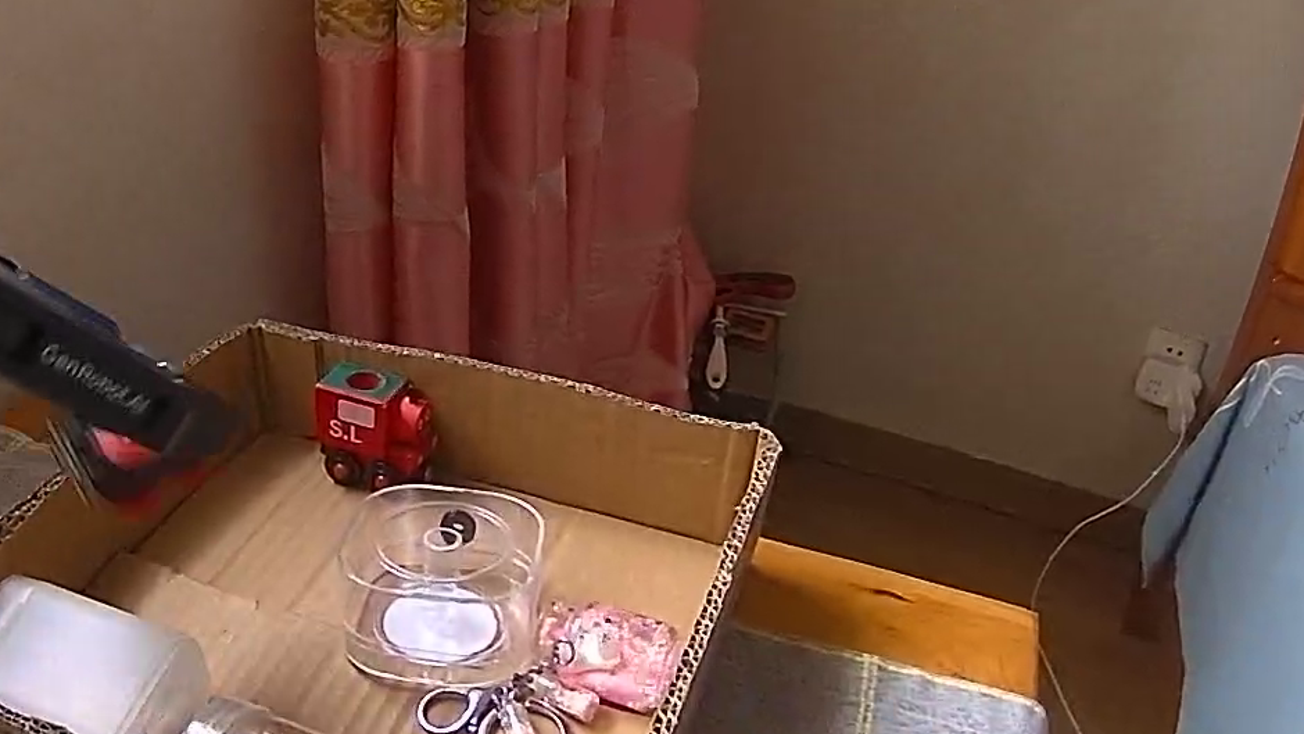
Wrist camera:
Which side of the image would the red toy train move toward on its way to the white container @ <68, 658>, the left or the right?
left

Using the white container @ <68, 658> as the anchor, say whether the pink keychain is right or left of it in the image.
right

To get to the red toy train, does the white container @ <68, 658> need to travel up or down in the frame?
up

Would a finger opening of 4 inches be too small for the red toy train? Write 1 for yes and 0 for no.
0

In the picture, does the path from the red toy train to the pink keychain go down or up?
down

